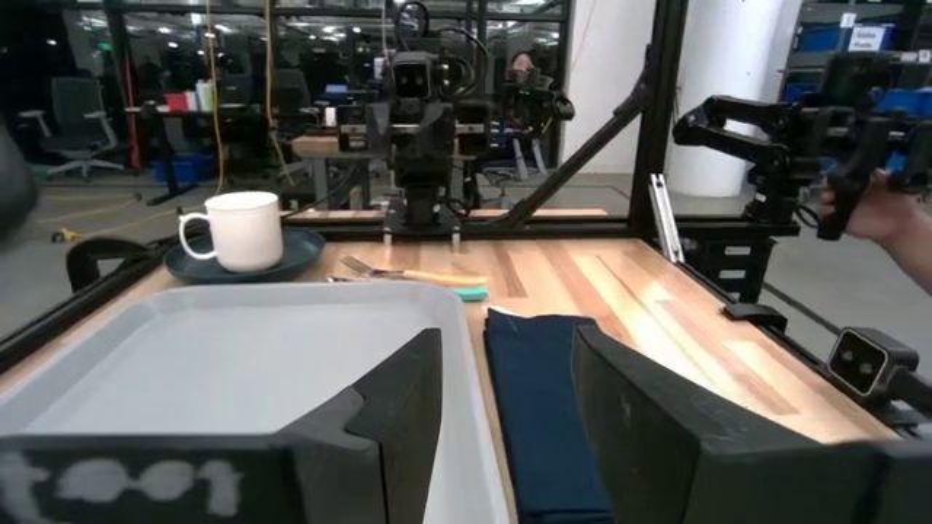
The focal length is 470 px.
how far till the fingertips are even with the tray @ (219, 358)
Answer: 28.3 cm
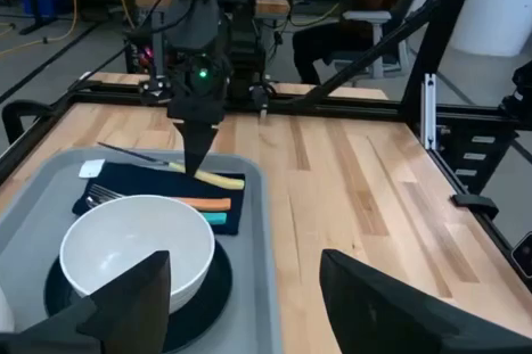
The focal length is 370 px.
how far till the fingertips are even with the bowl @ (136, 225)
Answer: 29.6 cm
